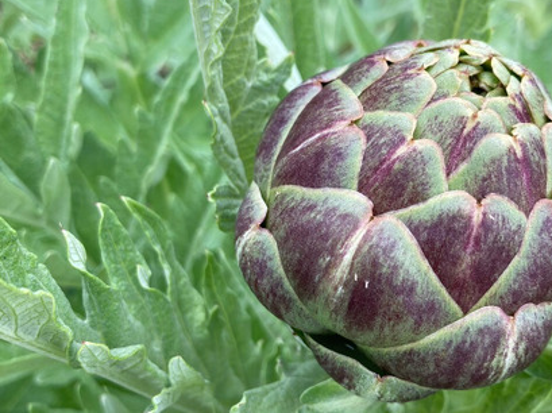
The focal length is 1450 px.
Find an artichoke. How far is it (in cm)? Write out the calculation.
Location: (420, 219)
Edge pixels: (309, 346), (539, 81)
Span in the image = √((539 − 309)² + (346 − 81)²) = 351 px
True span ≈ 9.5 cm
Depth = focal length × true span / span in the image = 1450 × 9.5 / 351 = 39.2 cm
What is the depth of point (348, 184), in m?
0.39
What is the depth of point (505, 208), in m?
0.39
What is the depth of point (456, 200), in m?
0.39
